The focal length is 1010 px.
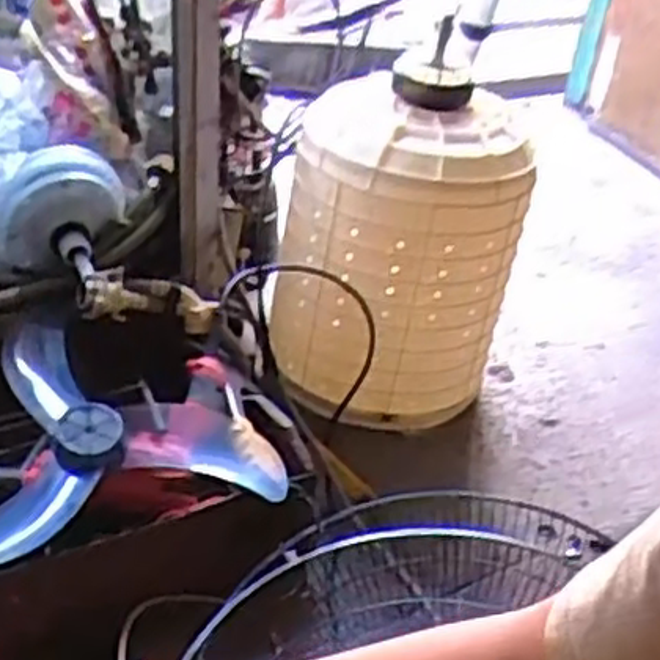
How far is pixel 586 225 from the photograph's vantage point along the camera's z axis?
172.3 cm

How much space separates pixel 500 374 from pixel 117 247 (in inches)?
23.39

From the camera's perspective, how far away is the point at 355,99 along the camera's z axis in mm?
1207

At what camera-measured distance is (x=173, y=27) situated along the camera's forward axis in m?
1.131

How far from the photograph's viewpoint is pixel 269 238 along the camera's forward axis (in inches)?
54.09

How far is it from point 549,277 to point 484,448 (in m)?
0.404

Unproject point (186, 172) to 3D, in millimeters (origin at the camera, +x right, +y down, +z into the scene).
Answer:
(-161, -169, 1136)

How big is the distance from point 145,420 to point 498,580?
394mm

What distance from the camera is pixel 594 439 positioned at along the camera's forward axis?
4.369ft

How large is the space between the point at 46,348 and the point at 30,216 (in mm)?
132

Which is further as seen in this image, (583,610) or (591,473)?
(591,473)

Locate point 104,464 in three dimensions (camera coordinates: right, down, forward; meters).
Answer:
(-0.208, 0.123, 0.905)

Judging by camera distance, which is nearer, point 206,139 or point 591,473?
point 206,139

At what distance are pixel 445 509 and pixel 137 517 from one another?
30.0 centimetres

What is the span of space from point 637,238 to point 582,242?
113 mm

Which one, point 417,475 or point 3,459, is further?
point 417,475

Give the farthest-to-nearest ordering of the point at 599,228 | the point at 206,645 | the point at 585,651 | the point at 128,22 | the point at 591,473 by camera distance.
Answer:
the point at 599,228
the point at 591,473
the point at 128,22
the point at 206,645
the point at 585,651

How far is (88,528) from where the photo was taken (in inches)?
37.16

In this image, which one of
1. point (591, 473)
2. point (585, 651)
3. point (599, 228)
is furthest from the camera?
point (599, 228)

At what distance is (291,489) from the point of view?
96.7 centimetres

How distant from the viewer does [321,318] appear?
1.220 m

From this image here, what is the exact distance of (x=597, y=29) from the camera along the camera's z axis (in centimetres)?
210.4

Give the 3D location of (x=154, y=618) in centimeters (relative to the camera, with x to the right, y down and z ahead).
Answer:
(-17.1, 28.0, 94.1)
